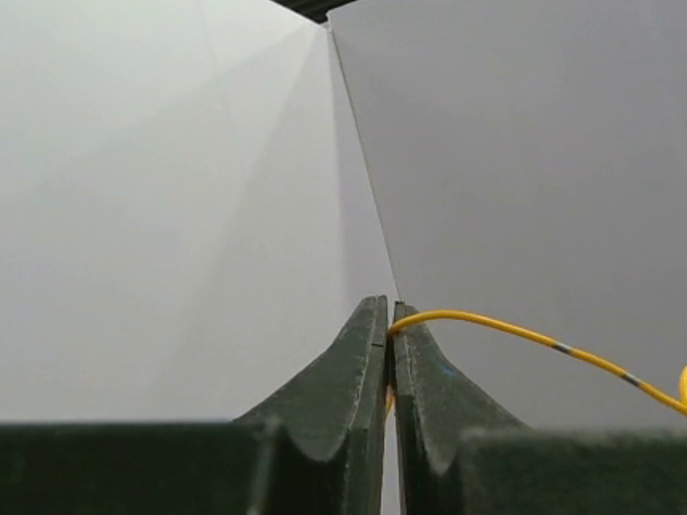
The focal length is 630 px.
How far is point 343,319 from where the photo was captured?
0.683 m

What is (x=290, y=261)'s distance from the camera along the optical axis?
608 mm

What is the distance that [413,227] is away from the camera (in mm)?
833

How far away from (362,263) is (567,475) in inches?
28.71

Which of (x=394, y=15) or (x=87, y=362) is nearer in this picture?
(x=87, y=362)

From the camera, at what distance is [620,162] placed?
725mm

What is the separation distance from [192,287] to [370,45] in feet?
1.576

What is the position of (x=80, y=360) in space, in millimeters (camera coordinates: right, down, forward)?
(-149, 59, 372)

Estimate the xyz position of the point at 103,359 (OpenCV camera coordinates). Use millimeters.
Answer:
(-142, 60, 388)

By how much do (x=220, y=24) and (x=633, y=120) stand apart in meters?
0.478

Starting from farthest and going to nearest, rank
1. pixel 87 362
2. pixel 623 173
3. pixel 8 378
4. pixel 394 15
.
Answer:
pixel 394 15, pixel 623 173, pixel 87 362, pixel 8 378

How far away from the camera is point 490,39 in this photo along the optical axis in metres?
0.760

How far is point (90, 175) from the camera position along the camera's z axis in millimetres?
408

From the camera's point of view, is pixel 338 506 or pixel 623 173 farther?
pixel 623 173

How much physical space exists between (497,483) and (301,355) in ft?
1.852

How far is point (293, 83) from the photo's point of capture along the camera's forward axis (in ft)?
2.291

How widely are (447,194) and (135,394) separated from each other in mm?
512

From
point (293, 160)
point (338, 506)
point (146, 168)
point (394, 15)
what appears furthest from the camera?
point (394, 15)

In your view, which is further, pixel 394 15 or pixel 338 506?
pixel 394 15

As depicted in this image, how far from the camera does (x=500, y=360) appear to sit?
81.1 cm

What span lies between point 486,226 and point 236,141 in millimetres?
366

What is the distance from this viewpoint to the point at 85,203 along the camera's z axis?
0.399 metres

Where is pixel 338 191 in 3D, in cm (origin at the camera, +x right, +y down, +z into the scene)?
(-0.5, -7.9, 74.6)
